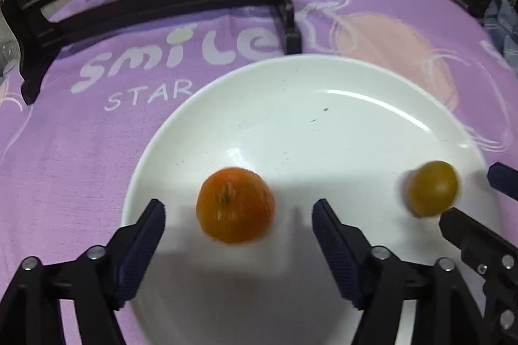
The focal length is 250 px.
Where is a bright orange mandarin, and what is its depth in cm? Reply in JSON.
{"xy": [235, 203], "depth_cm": 12.1}
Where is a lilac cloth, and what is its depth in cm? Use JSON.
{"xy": [45, 174], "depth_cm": 17.5}
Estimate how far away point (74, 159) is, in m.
0.181
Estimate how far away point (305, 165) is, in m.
0.167
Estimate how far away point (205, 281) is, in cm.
12.7
